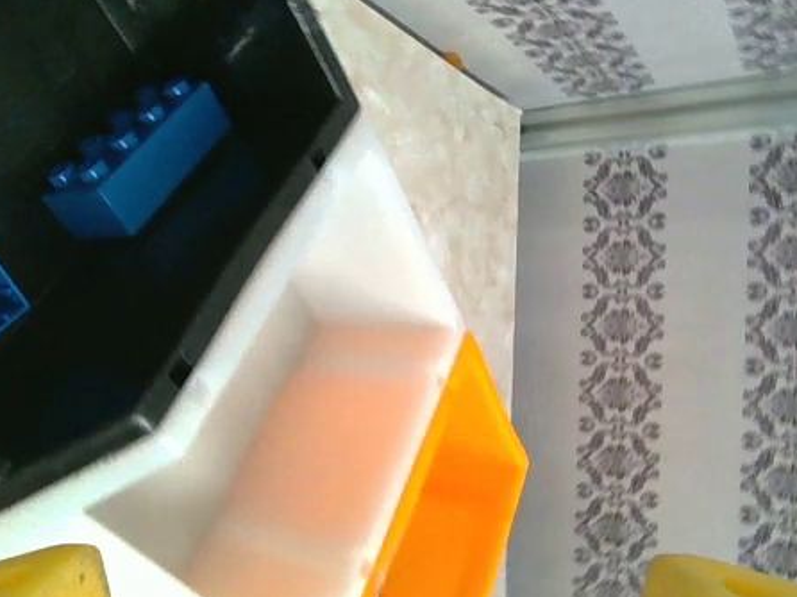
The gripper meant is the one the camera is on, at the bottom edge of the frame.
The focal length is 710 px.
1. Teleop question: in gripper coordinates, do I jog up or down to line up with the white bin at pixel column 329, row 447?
down
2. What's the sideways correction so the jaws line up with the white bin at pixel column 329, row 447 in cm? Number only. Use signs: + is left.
+2.0
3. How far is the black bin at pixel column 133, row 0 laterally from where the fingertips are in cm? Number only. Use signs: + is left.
+8.5
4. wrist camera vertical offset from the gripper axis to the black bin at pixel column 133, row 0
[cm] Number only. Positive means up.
+6.8
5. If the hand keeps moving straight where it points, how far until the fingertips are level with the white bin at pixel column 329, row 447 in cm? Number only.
18.3
